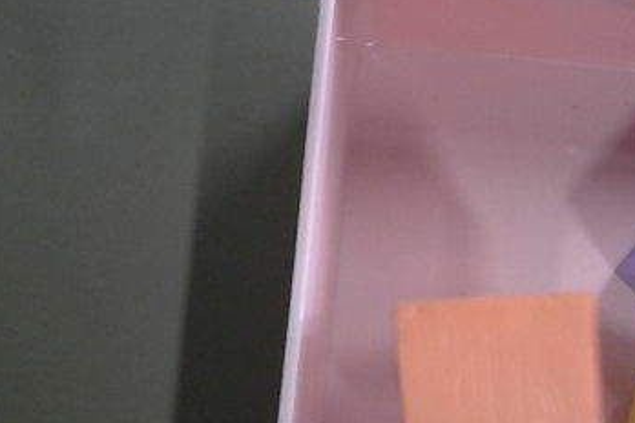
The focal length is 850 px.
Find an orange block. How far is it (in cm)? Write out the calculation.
Pixel: (497, 372)
Edge pixels: (404, 411), (600, 396)
Span in pixels = √((600 - 404)² + (411 - 396)²) = 197 px
Physical span ≈ 6.7 cm
Distance = focal length · physical span / span in pixels = 850 · 6.7 / 197 = 28.9 cm
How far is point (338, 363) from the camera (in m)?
0.35
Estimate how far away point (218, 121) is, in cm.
35.9
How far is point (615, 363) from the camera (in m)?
0.36
